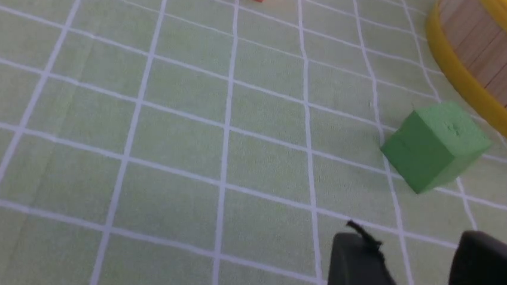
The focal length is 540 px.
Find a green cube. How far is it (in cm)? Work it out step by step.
Position in the image: (436, 146)
Endpoints: (399, 174), (468, 115)
Size in pixels = √((468 - 399)² + (174 - 115)²) = 91 px
Physical size ≈ 5.0 cm
Distance from the camera = focal length · physical size / size in pixels = 540 · 5.0 / 91 = 29.7 cm
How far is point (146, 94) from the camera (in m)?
0.285
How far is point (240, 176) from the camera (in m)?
0.267
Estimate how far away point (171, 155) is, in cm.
26.2
